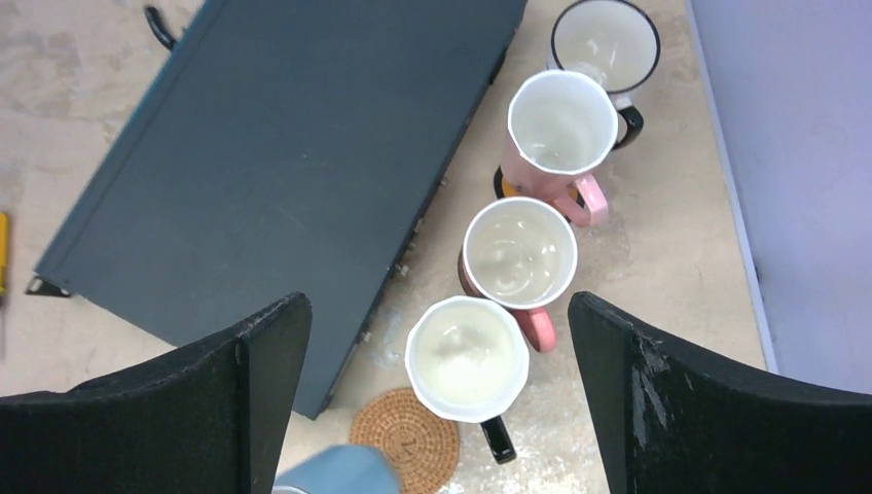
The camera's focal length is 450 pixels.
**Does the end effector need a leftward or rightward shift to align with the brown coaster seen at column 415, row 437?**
left

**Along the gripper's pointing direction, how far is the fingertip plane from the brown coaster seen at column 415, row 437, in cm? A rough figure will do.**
4

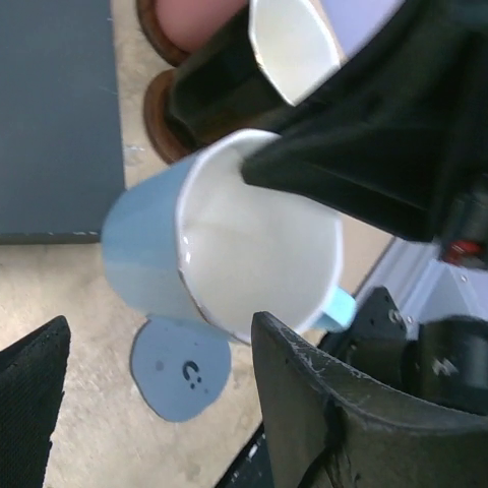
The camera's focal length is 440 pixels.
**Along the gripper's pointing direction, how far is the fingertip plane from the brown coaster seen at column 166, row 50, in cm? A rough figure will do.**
28

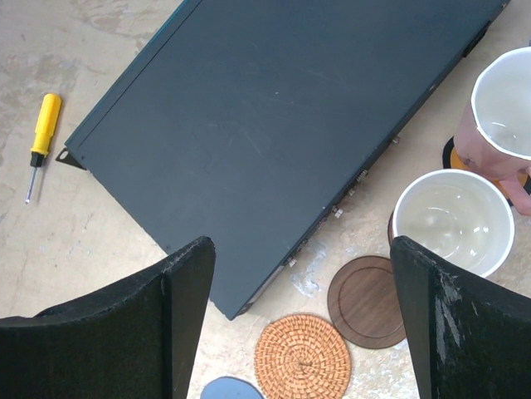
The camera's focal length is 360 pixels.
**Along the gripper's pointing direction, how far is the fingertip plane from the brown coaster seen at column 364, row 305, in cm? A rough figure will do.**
6

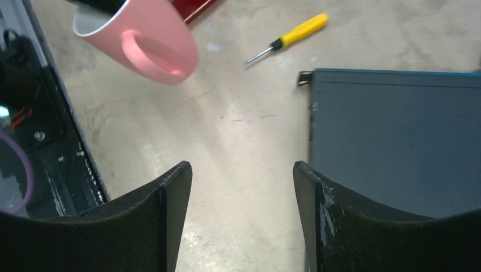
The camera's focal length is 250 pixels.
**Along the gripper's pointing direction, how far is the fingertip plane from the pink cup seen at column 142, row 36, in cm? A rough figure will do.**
12

